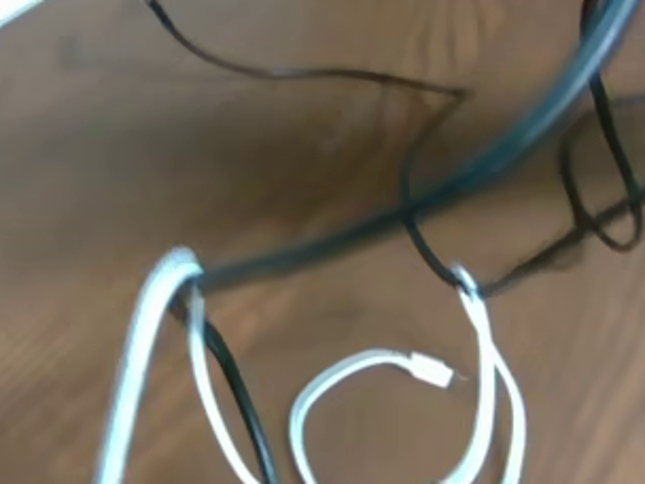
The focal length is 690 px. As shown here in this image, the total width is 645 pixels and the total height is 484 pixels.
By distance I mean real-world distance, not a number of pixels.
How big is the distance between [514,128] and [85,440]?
36.0cm

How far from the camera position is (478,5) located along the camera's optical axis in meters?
0.64

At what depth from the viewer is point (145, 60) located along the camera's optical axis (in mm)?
542

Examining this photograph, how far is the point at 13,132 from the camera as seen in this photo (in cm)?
46.8

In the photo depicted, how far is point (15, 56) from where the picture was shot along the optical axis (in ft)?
1.75

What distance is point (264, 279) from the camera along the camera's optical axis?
1.296 feet

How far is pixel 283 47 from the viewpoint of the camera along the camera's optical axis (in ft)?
1.87

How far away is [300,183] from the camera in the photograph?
45.5cm

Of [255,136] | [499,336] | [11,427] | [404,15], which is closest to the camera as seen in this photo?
[11,427]

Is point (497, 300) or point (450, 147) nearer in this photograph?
point (497, 300)

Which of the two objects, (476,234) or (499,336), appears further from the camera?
(476,234)

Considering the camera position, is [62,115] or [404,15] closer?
[62,115]

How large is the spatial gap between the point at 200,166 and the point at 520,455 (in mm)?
261

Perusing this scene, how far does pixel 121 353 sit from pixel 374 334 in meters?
0.14

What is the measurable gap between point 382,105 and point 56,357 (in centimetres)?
30.1

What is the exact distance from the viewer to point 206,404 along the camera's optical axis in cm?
33.5

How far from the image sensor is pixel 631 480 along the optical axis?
332 millimetres

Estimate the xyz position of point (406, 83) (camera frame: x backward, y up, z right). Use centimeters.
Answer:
(-54.5, 11.8, 6.0)

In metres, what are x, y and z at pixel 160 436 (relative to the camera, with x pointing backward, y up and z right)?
(-0.320, -0.093, -0.078)

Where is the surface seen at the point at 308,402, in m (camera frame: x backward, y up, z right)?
(-0.342, -0.080, -0.008)

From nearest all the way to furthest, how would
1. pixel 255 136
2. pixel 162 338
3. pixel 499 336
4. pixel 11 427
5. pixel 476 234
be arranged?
pixel 11 427, pixel 162 338, pixel 499 336, pixel 476 234, pixel 255 136

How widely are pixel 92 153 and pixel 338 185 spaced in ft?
0.55

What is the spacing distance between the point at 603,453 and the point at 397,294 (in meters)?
0.13
